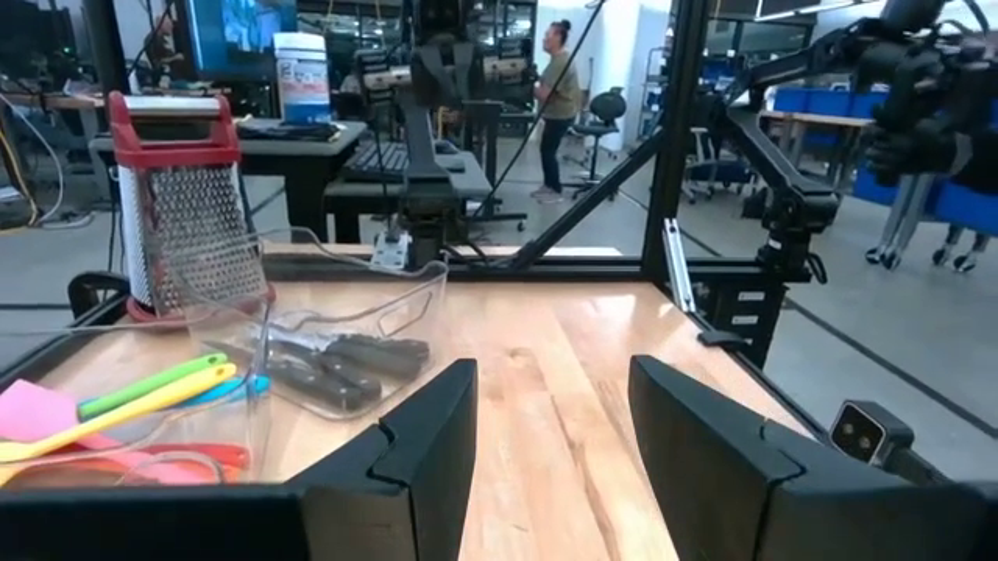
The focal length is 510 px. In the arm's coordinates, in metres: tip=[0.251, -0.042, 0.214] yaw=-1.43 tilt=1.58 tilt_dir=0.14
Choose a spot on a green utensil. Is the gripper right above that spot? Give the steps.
Green utensil: at (99, 405)
Where the gripper would land: below the image
Offset right in the image: about -0.311 m
Offset up in the image: about 0.232 m
Image right, in the arm's axes = (cos(yaw), sin(yaw)) = (cos(-1.43), sin(-1.43)) = (0.140, -0.990)
Image up, in the arm's axes = (-sin(yaw), cos(yaw)) = (0.990, 0.140)
Move = offset right * image right + offset up * image up = -0.311 * (0.140, -0.990) + 0.232 * (0.990, 0.140) = (0.186, 0.340) m
Target = tip + move = (0.251, -0.042) + (0.186, 0.340) = (0.437, 0.298) m
Distance to move = sqrt(0.186^2 + 0.340^2) = 0.388 m
Lined up (within 0.02 m)? 0.388 >= 0.02, so no
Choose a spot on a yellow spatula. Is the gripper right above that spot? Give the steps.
Yellow spatula: at (203, 381)
Where the gripper would land: below the image
Offset right in the image: about -0.219 m
Offset up in the image: about 0.222 m
Image right, in the arm's axes = (cos(yaw), sin(yaw)) = (cos(-1.43), sin(-1.43)) = (0.140, -0.990)
Image up, in the arm's axes = (-sin(yaw), cos(yaw)) = (0.990, 0.140)
Move = offset right * image right + offset up * image up = -0.219 * (0.140, -0.990) + 0.222 * (0.990, 0.140) = (0.189, 0.248) m
Target = tip + move = (0.251, -0.042) + (0.189, 0.248) = (0.440, 0.206) m
Distance to move = sqrt(0.189^2 + 0.248^2) = 0.312 m
Lined up (within 0.02 m)? 0.312 >= 0.02, so no
